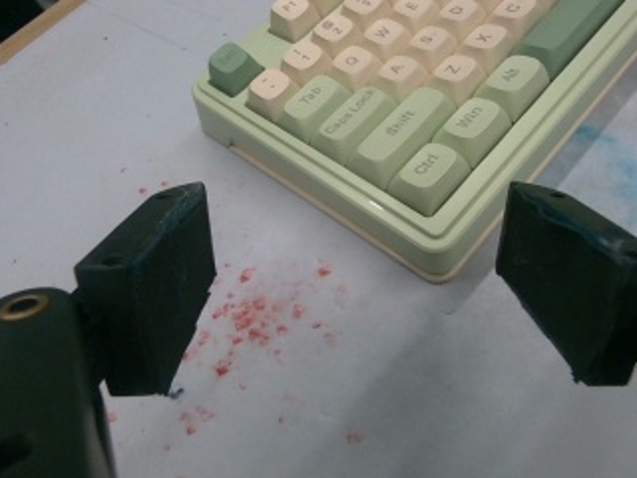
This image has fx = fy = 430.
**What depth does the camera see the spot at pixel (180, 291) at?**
The camera is separated from the spot at pixel (180, 291) by 0.092 meters.

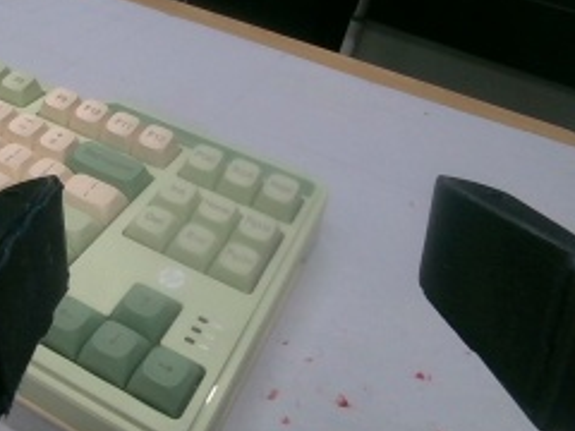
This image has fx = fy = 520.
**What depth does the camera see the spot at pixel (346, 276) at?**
The camera is separated from the spot at pixel (346, 276) by 0.263 meters.

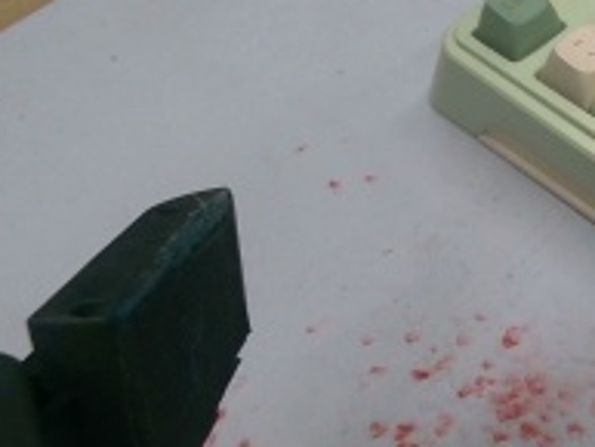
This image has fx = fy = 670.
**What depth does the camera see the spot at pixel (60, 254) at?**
The camera is separated from the spot at pixel (60, 254) by 0.248 meters.

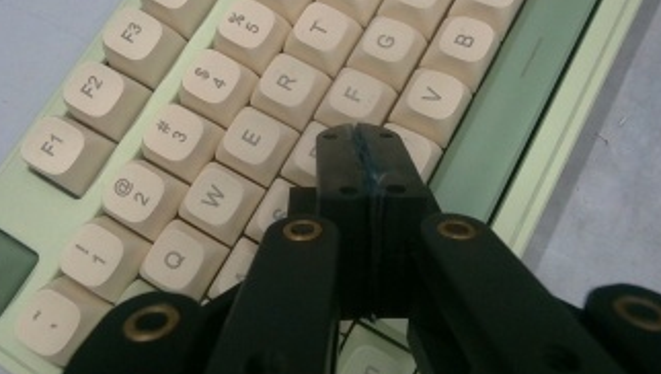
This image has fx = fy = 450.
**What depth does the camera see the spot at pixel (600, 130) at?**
The camera is separated from the spot at pixel (600, 130) by 0.140 meters.

